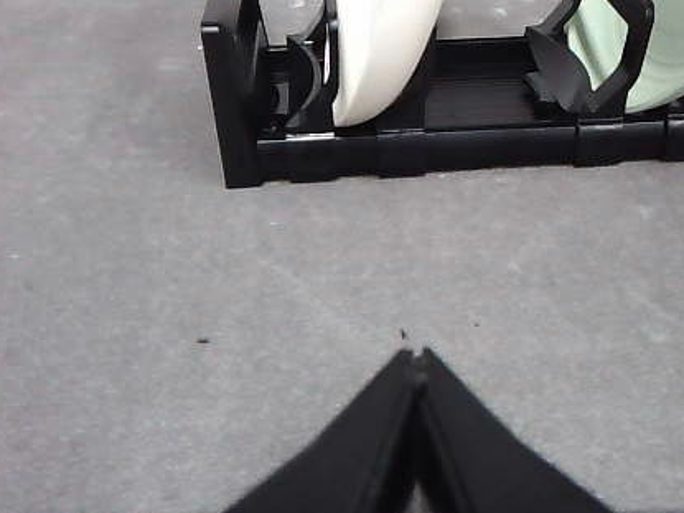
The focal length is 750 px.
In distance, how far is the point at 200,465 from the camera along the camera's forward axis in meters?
0.239

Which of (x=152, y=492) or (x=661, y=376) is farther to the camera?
(x=661, y=376)

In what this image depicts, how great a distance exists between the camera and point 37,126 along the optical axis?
0.403 meters

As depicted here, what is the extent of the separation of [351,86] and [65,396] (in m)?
0.155

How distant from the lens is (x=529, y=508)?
0.079m

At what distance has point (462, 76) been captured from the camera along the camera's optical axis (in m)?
0.431

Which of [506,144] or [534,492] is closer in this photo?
[534,492]

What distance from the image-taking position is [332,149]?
1.135 ft

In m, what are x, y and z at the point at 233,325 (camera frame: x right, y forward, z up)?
(-0.040, 0.285, -0.026)

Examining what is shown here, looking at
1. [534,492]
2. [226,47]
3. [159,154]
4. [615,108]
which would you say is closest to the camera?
[534,492]

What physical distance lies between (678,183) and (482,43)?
148 millimetres

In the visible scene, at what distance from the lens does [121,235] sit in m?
0.330

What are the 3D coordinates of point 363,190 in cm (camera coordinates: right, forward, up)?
(1.0, 34.8, 3.1)

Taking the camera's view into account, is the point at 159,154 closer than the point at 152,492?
No

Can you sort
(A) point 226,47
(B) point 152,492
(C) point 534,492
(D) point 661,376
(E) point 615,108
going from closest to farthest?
1. (C) point 534,492
2. (B) point 152,492
3. (D) point 661,376
4. (A) point 226,47
5. (E) point 615,108

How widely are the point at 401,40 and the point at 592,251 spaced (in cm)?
11.8

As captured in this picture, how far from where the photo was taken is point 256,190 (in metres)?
0.352

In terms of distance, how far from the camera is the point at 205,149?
38.2 cm

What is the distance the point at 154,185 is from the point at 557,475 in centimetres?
30.0

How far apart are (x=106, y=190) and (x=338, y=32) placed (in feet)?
0.425

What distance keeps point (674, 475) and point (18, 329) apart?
0.760 feet

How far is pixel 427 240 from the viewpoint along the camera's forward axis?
1.042ft

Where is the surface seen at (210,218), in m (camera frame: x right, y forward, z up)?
(-0.058, 0.336, 0.017)
